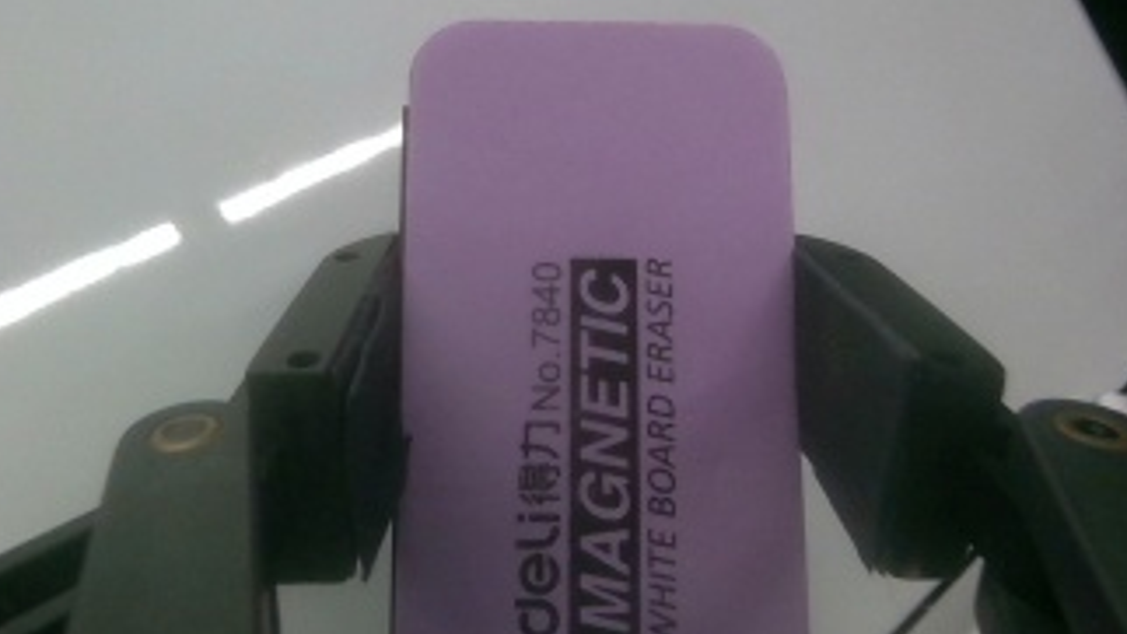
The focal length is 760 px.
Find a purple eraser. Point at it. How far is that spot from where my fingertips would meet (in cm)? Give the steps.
Where the fingertips would meet: pixel (587, 288), depth ≈ 11.2 cm
Purple eraser: pixel (596, 537), depth ≈ 9.0 cm
Ahead = object depth − fingertip depth = 9.0 − 11.2 = -2.2 cm
Right of the fingertips ≈ -0.1 cm
Down from the fingertips ≈ 2.8 cm
Straight-line distance = √(ahead² + right² + down²) = √((-2.2)² + (-0.1)² + 2.8²) = 3.6 cm
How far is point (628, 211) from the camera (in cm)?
9.5
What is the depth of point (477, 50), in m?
0.101
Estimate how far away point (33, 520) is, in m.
0.126
